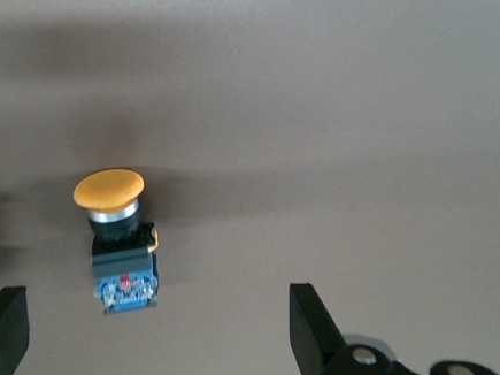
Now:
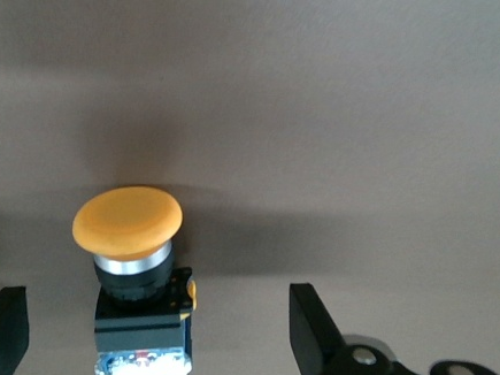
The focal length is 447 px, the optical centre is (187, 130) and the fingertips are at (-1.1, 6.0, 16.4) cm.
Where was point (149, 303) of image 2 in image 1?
[127, 242]
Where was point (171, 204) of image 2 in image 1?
[136, 176]
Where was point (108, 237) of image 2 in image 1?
[97, 197]
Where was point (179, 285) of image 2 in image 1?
[146, 232]
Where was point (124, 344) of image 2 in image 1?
[112, 271]
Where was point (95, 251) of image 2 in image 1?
[89, 207]
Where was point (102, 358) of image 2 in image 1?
[98, 284]
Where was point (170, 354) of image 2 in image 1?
[143, 276]
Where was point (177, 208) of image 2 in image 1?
[140, 178]
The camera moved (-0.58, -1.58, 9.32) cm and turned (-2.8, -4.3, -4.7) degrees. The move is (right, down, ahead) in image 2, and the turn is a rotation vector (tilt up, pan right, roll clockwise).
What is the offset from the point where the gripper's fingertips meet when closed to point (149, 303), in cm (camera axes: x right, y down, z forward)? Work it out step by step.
Same point in image 1: (127, 242)
Lens distortion: small
Corrected for the turn = (127, 242) rotated by (2.8, 4.3, 4.7) degrees = (153, 214)
Shift in y = 214 - 303 = -89 px
Pixels from centre = 214 - 130 = 84 px
Depth = (focal length × move down - pixels from centre × move ahead) / shift = (447 × (-1.58) - 84 × 9.32) / (-89) = (-706.26 - 782.88) / (-89) = -1489.14 / (-89) = 16.7 cm
Right of the camera = (x - centre x) × depth / focal length = (149 - 187) × 16.7 / 447 = -1.4 cm
Down from the camera = (y - centre y) × depth / focal length = (303 - 130) × 16.7 / 447 = 6.5 cm
From the fingertips = (right, down, depth) - fingertips = (-1.4, 6.5, 16.7) - (-1.1, 6.0, 16.4) = (-0.3, 0.5, 0.3) cm
If I closed now, would that point be between the fingertips? yes
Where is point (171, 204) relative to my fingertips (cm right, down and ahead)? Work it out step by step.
Same point in image 1: (136, 176)
Lens distortion: small
Corrected for the turn = (136, 176) rotated by (2.8, 4.3, 4.7) degrees = (167, 151)
Shift in y = 151 - 204 = -53 px
Pixels from centre = 151 - 130 = 21 px
Depth = (focal length × move down - pixels from centre × move ahead) / shift = (447 × (-1.58) - 21 × 9.32) / (-53) = (-706.26 - 195.72) / (-53) = -901.98 / (-53) = 17.0 cm
Right of the camera = (x - centre x) × depth / focal length = (171 - 187) × 17.0 / 447 = -0.6 cm
Down from the camera = (y - centre y) × depth / focal length = (204 - 130) × 17.0 / 447 = 2.8 cm
From the fingertips = (right, down, depth) - fingertips = (-0.6, 2.8, 17.0) - (-1.1, 6.0, 16.4) = (0.5, -3.2, 0.6) cm
If I closed now, would that point be between the fingertips? no
